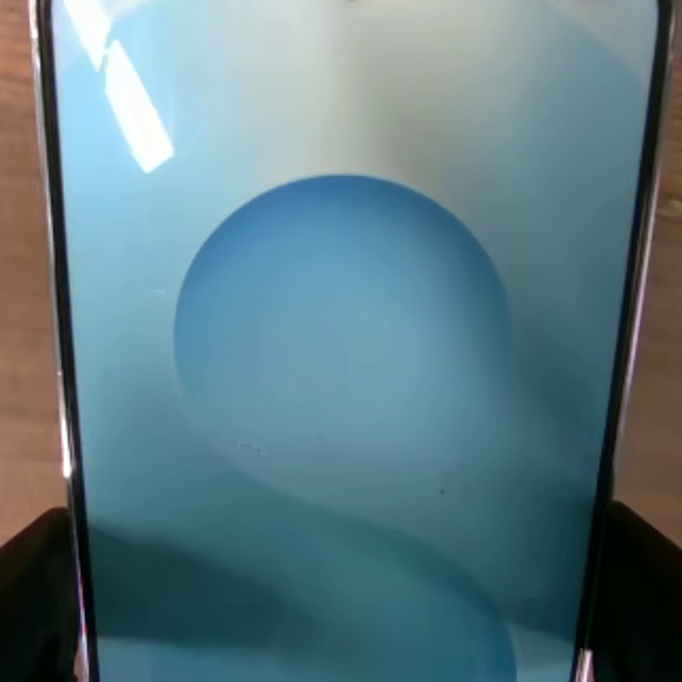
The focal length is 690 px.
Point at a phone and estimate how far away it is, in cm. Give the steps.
Pixel: (350, 102)
Edge pixels: (56, 301), (638, 301)
Span in pixels = 638 - 56 = 582 px
Real span ≈ 7.3 cm
Depth = focal length × real span / span in pixels = 690 × 7.3 / 582 = 8.7 cm
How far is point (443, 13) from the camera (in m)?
0.076
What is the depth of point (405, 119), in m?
0.079
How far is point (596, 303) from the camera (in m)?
0.085
